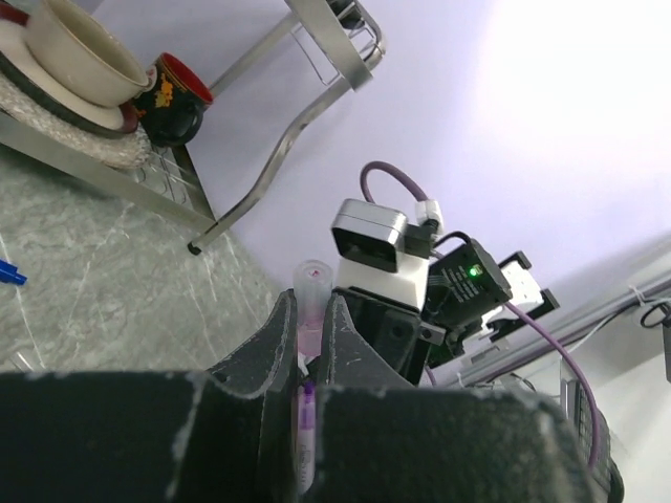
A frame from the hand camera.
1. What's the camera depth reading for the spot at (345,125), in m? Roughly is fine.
0.76 m
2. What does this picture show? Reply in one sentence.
A robot gripper's dark fingers are closed on a slim, pale pinkish object above a grey marbled surface, with another robot arm and a metal dish rack nearby.
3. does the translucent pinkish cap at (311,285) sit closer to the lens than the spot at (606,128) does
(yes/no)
yes
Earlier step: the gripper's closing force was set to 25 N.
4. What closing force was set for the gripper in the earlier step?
25 N
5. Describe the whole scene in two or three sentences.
The view looks past a gripper's dark fingers, which hold a slender whitish-pink item with a purple part lower down. Behind them is a grey marbled surface with a metal rack holding a cream bowl, plates and a dark mug with a red inside. On the right, a black and silver robotic device with a purple cable and a green light stands in front of a pale wall.
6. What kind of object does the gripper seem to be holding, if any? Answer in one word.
Marker
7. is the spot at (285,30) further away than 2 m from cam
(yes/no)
no
